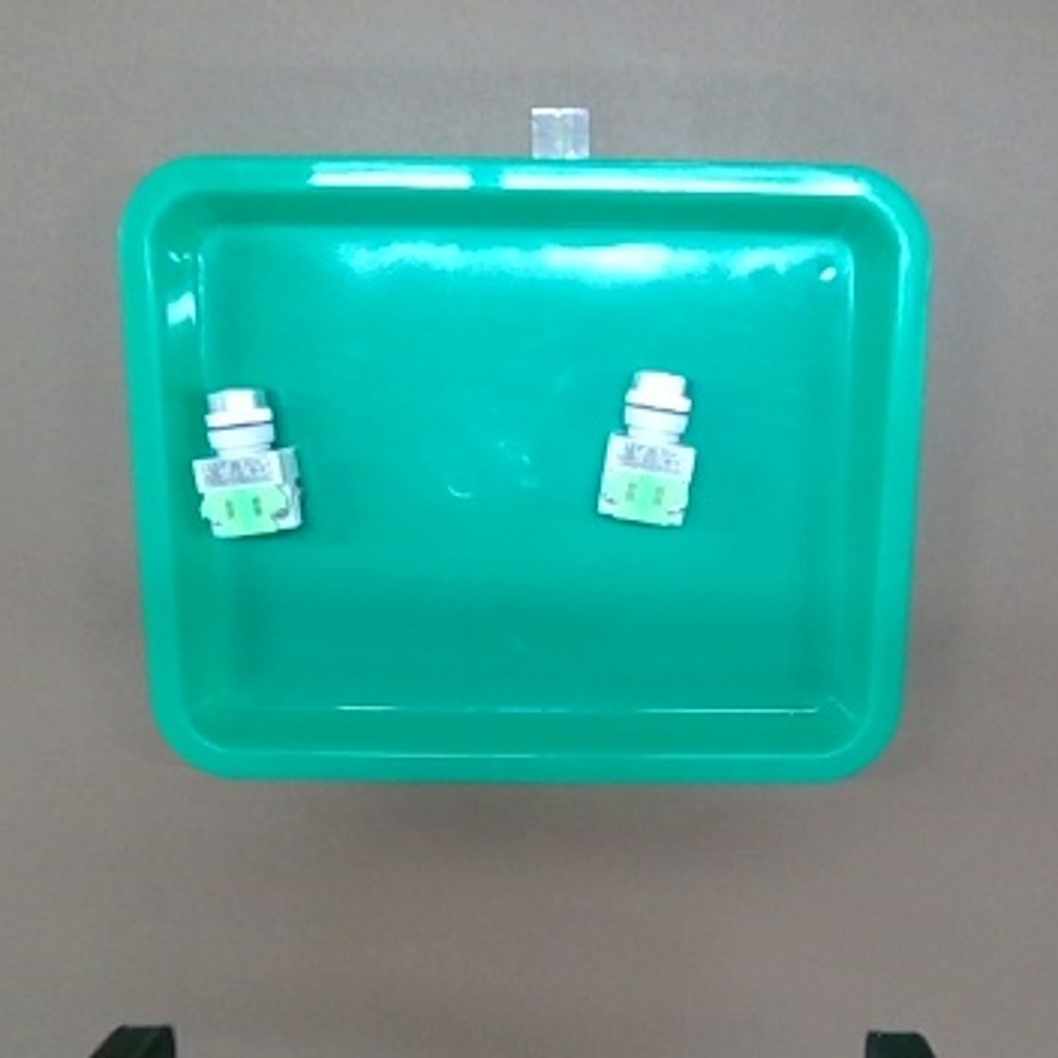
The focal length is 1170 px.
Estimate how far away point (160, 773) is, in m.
0.55
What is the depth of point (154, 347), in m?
0.48
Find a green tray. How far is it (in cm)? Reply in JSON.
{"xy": [446, 320], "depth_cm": 50.7}
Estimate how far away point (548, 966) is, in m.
0.57
